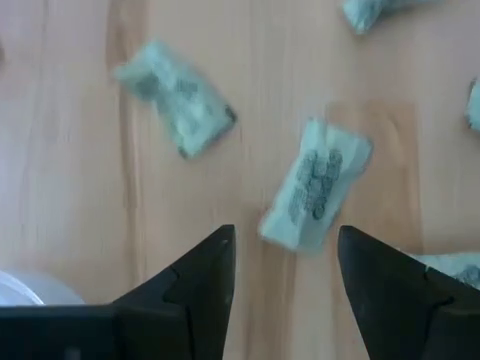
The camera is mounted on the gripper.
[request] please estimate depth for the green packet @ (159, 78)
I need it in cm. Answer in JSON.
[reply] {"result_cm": 15.9}
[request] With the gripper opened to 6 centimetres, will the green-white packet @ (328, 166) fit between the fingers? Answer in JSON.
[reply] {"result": true}
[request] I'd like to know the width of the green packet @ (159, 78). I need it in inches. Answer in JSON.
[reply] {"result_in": 1.1}
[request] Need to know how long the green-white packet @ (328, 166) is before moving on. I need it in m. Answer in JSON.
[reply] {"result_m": 0.062}
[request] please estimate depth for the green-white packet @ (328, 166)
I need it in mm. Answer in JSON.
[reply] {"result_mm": 155}
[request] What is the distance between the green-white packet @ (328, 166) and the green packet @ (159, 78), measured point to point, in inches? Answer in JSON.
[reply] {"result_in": 3.7}
